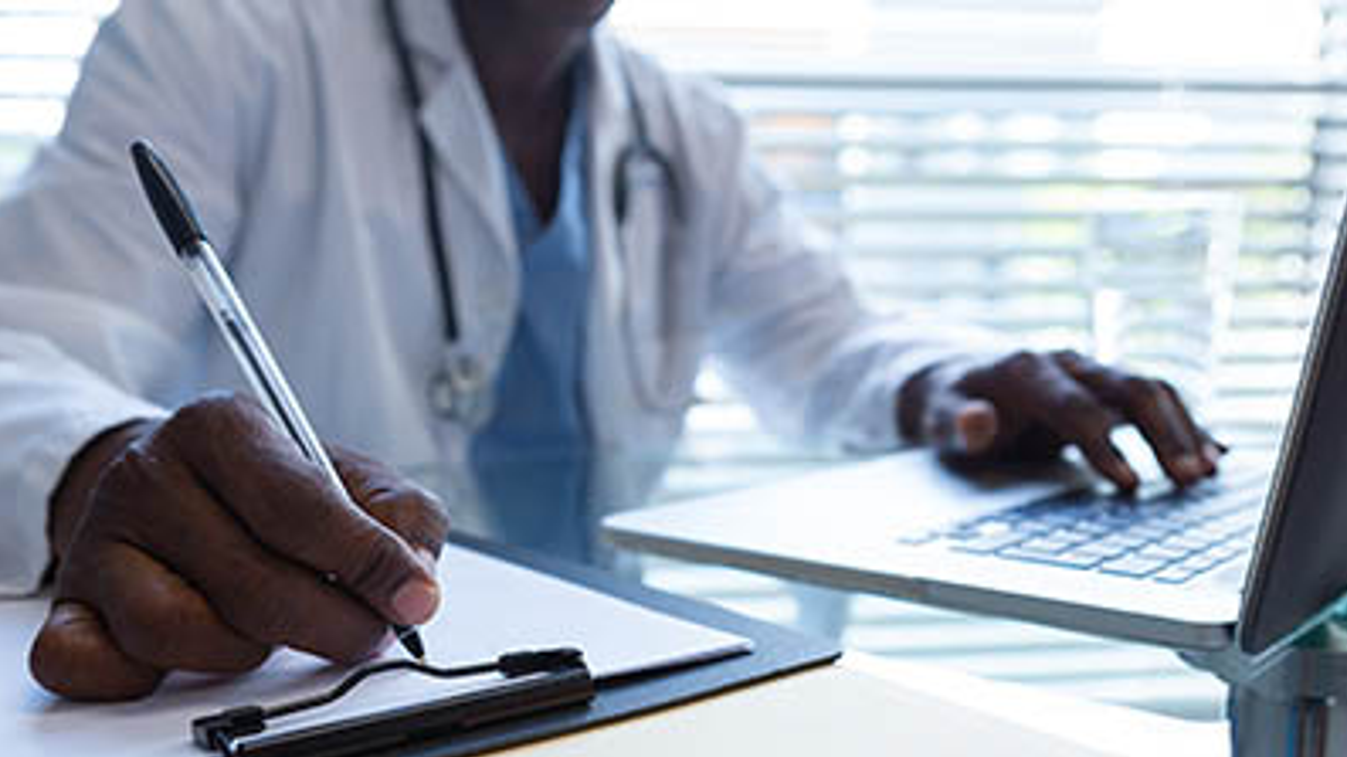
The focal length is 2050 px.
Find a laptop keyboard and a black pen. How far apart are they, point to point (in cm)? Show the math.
Laptop keyboard: at (1121, 531), depth ~ 69.1 cm
Black pen: at (235, 324), depth ~ 57.6 cm
Difference in the image plane ~ 28.1 cm
Depth difference = 69.1 - 57.6 = 11.5 cm
Total distance = sqrt(difference in the image plane**2 + depth difference**2) = sqrt(28.1**2 + 11.5**2) = 30.4 cm
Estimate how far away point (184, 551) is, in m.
0.541
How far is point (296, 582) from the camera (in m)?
0.528
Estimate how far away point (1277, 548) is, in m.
0.511
